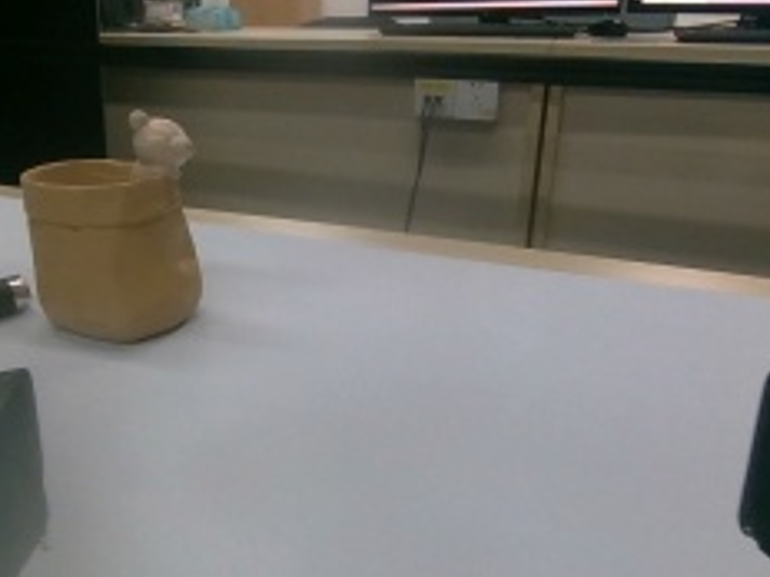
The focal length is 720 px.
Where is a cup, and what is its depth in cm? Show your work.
Pixel: (111, 240)
Edge pixels: (36, 261), (190, 236)
Size in pixels = √((190 − 36)² + (261 − 236)²) = 156 px
Physical size ≈ 7.6 cm
Distance from the camera = focal length × physical size / size in pixels = 720 × 7.6 / 156 = 35.1 cm
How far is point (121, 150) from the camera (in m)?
1.727
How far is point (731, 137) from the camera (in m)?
1.317
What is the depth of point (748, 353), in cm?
34.1
